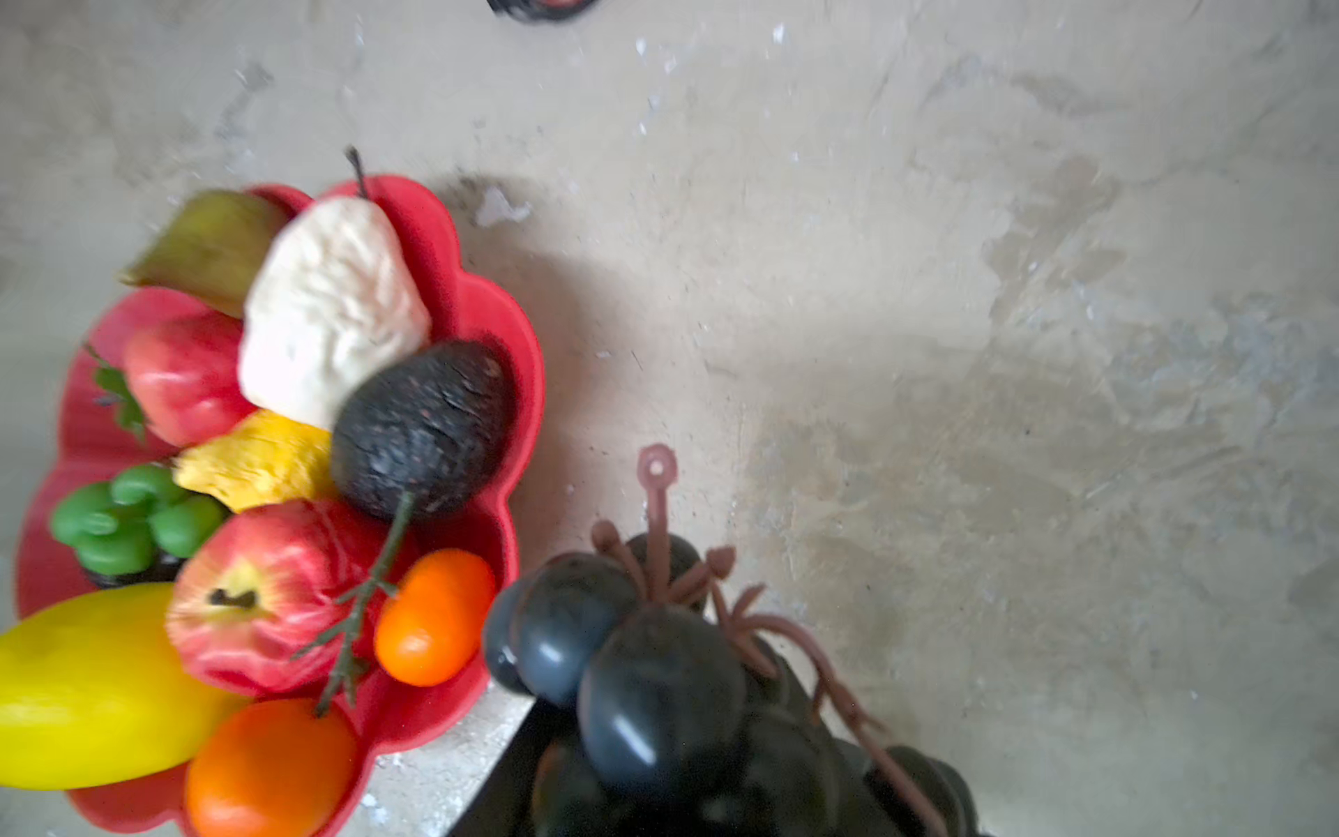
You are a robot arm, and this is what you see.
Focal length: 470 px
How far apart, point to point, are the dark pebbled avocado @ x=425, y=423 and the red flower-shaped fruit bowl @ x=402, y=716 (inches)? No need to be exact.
about 4 inches
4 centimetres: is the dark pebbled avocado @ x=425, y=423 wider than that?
yes
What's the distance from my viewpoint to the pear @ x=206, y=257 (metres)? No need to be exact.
about 0.19 metres
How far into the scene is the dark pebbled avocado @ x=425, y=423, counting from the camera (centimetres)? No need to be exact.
about 17 centimetres
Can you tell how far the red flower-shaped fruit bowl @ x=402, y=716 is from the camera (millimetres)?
about 167 millimetres
